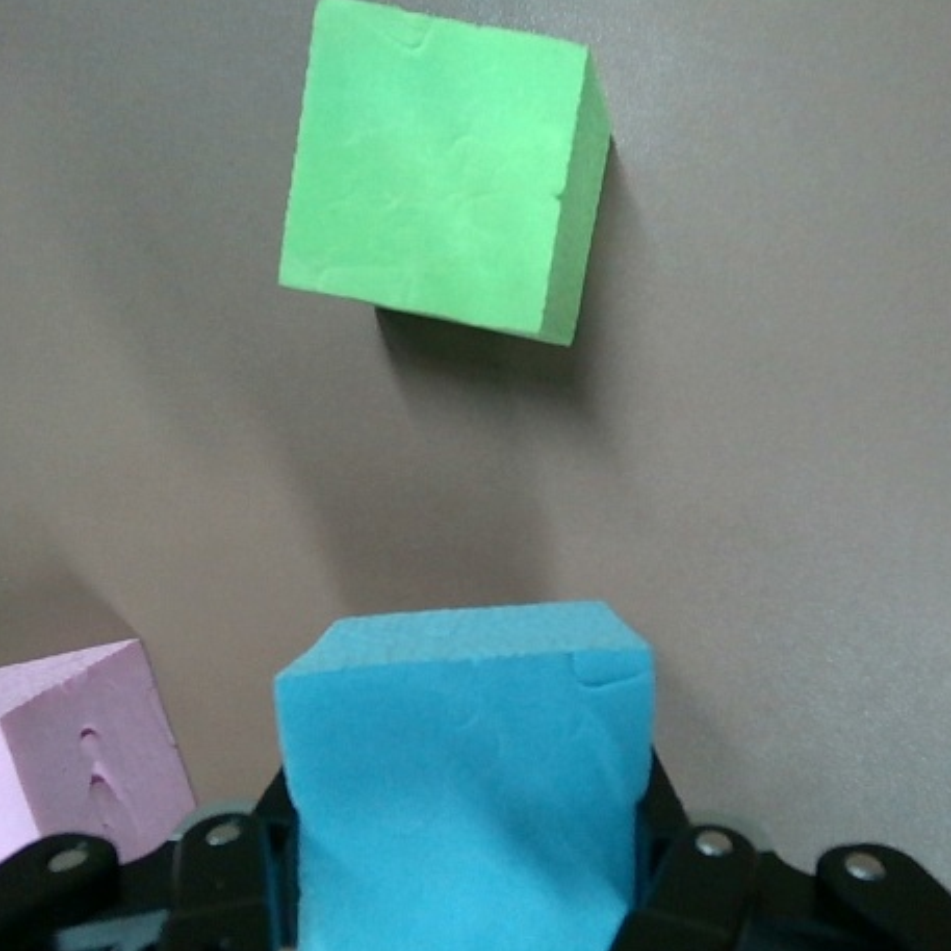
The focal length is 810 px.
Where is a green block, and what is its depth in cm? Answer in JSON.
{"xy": [440, 167], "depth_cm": 16.9}
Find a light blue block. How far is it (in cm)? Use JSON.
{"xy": [460, 777], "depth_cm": 12.3}
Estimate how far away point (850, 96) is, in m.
0.210
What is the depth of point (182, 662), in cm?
26.3
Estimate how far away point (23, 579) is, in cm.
26.7
